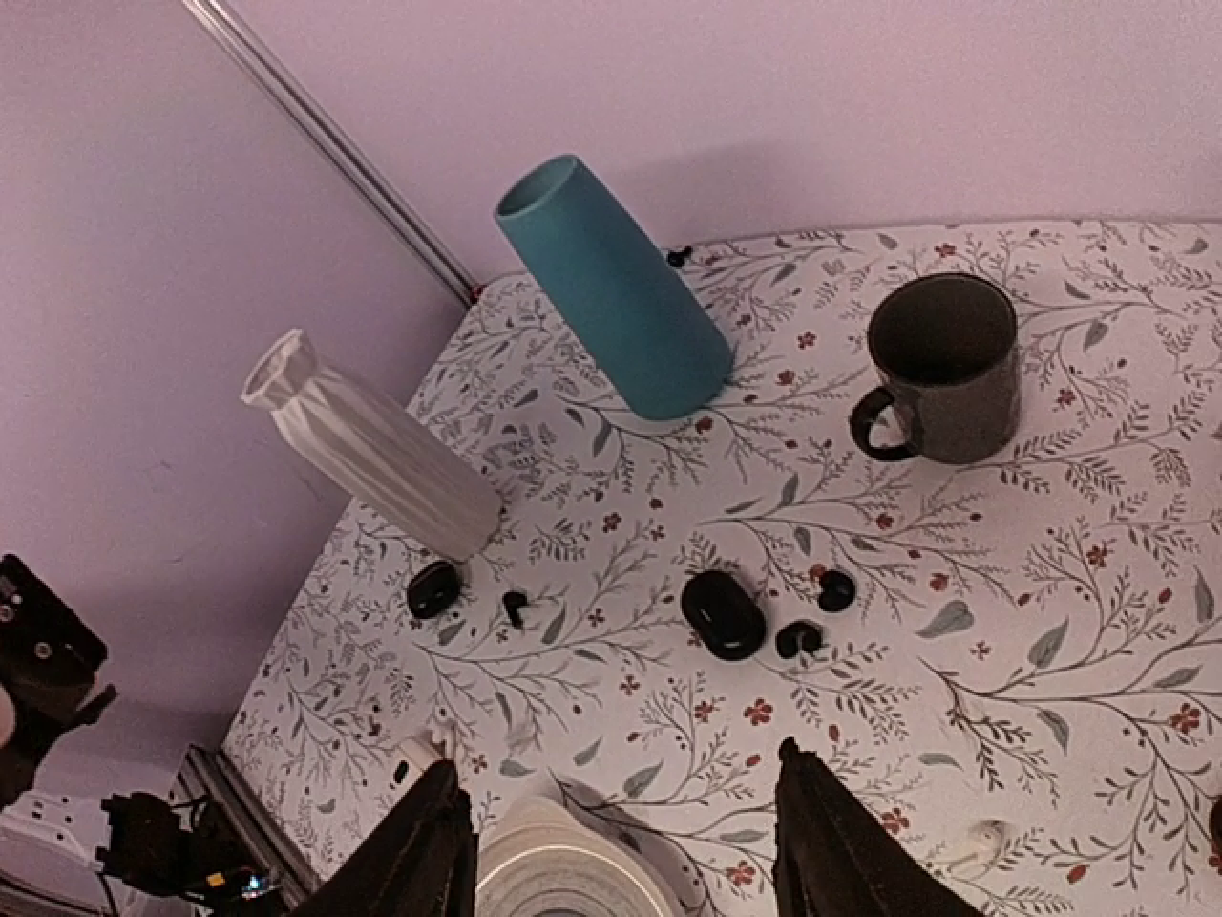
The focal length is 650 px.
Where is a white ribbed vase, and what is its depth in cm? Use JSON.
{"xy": [358, 438], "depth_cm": 45.9}
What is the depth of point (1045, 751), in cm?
25.5
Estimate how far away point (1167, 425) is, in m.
0.30
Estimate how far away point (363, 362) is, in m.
0.82
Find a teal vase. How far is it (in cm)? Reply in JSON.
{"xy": [625, 304], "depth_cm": 44.6}
